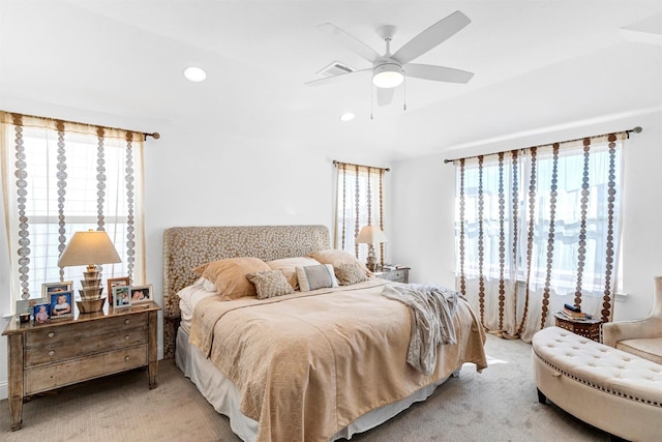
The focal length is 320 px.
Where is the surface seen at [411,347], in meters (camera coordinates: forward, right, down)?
(2.29, 0.58, 0.91)

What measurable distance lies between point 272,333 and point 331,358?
0.39 m

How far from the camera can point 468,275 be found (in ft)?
15.1

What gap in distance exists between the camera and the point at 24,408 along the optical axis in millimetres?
2488

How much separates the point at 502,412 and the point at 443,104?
3208 millimetres

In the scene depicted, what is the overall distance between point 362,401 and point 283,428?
1.88 feet

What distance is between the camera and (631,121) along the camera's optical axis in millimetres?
3219

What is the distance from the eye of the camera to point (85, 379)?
8.14 ft

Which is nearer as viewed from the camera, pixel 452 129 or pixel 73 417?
pixel 73 417

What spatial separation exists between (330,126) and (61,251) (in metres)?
3.17

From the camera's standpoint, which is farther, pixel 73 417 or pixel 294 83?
pixel 294 83

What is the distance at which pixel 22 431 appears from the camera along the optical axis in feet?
7.28

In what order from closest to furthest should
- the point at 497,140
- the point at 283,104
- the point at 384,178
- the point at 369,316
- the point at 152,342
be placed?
the point at 369,316
the point at 152,342
the point at 283,104
the point at 497,140
the point at 384,178

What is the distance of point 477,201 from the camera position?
4.48m

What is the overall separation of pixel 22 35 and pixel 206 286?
2362mm

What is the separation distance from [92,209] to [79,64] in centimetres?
126

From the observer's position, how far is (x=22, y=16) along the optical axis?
2.10 m

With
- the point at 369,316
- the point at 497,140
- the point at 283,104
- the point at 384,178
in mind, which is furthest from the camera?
the point at 384,178

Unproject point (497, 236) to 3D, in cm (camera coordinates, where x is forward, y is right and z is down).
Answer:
(426, 224, 21)

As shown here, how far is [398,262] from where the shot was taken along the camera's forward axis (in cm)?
559

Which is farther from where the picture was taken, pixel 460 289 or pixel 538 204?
pixel 460 289

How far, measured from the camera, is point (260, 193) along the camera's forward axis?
411cm

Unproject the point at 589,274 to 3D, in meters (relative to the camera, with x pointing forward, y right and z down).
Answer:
(3.50, 2.86, 0.60)
